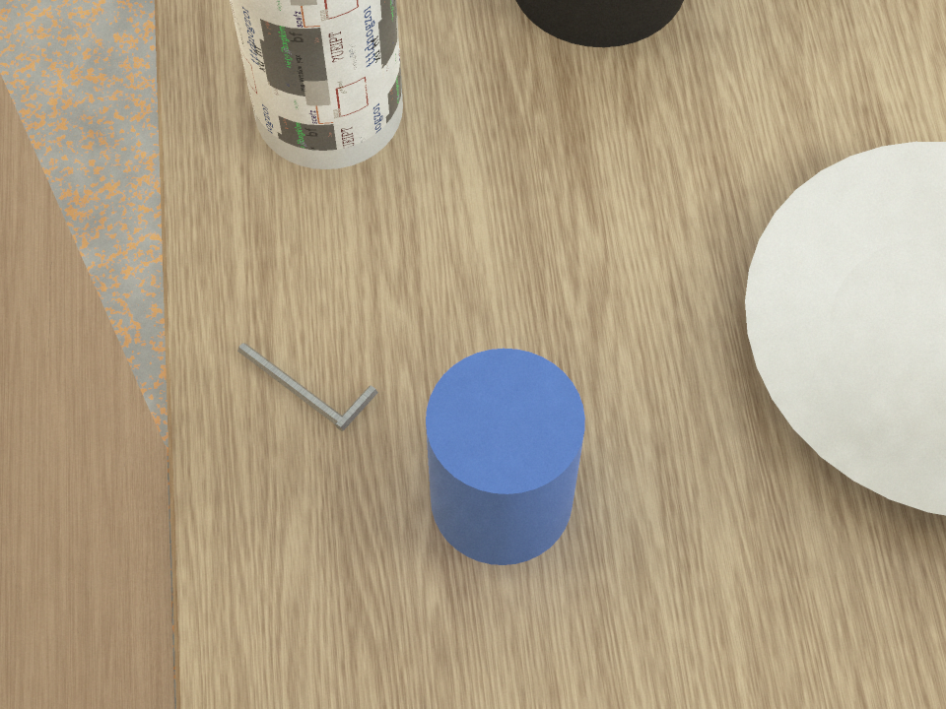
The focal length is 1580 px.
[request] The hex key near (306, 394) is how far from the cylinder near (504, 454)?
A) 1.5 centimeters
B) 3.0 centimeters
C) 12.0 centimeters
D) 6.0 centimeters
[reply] C)
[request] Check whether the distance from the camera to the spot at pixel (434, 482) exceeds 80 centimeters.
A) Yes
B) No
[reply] B)
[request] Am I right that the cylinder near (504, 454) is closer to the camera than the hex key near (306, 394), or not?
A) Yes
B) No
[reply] A)
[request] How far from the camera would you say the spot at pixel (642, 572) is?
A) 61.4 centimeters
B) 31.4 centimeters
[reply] A)
